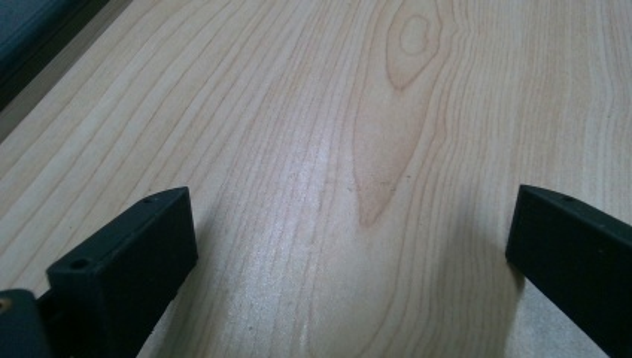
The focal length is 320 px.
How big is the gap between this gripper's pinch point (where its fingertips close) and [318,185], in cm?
2.9

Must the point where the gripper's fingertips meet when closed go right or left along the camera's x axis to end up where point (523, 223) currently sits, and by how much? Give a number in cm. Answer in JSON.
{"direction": "right", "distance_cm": 4.9}

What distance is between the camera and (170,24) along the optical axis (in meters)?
0.19

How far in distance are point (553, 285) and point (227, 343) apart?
0.10m

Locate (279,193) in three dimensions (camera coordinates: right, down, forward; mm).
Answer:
(-16, 6, 139)

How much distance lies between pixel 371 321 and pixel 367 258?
0.074 ft

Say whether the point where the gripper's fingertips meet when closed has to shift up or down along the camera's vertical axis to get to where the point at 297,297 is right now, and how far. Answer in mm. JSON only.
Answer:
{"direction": "down", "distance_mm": 37}

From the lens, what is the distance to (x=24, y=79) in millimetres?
170

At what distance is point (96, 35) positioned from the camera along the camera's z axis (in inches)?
7.23

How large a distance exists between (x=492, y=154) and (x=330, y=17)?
11.8cm

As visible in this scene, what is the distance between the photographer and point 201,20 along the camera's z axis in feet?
0.62

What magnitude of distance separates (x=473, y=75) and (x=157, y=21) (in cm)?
18.0

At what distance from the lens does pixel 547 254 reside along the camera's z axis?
0.08 metres

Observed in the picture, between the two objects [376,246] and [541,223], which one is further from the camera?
[376,246]

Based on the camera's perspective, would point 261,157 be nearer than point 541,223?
No

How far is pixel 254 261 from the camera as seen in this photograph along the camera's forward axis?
0.414 feet

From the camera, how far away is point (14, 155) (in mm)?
150

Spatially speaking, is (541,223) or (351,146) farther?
(351,146)

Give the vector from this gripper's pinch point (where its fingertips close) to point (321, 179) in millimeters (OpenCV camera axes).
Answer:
(-7, -7, 28)

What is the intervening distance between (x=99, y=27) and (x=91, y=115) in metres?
0.07

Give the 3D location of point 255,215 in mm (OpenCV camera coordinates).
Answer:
(-25, 15, 135)

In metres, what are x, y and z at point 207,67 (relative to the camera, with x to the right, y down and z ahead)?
(-0.058, -0.059, 0.172)

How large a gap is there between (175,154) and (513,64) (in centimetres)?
17.8

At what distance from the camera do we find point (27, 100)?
164mm

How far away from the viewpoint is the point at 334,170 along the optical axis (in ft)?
0.47
